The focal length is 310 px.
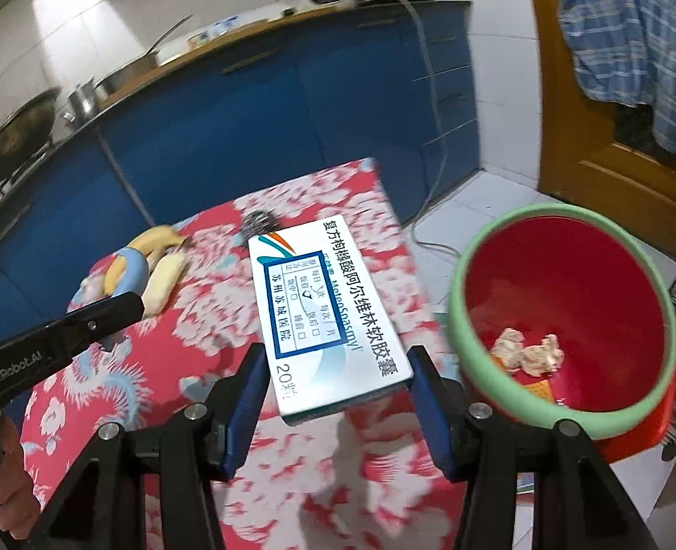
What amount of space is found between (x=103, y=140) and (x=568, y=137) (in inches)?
53.79

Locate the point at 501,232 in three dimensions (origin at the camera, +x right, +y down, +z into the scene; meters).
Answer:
(0.171, -0.044, 0.294)

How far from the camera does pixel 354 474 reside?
6.26 inches

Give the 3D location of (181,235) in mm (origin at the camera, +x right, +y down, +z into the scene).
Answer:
(-227, -56, 411)

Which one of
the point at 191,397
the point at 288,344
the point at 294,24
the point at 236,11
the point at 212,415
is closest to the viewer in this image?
the point at 212,415

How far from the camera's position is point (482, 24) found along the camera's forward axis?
78.9cm

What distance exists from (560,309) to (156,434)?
0.45 meters

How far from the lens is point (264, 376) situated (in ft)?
0.35

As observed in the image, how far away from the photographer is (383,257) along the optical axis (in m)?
0.28

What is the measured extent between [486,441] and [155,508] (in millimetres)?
238

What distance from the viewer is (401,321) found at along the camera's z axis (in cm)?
22.9

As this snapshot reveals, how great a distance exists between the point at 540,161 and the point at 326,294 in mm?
1262

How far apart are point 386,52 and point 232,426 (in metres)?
0.96

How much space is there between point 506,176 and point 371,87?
0.79 m

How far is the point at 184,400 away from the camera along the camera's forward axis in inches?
8.81

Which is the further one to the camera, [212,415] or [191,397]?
[191,397]

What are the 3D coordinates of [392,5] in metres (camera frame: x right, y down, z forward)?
(0.158, -0.779, 0.647)

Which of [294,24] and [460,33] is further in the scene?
[460,33]

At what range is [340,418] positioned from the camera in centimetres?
18.8

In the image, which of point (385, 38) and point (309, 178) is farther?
point (385, 38)

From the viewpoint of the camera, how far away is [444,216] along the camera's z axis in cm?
113.5

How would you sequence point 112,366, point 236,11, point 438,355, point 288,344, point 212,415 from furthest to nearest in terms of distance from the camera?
1. point 236,11
2. point 112,366
3. point 438,355
4. point 288,344
5. point 212,415

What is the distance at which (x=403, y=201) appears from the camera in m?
1.06
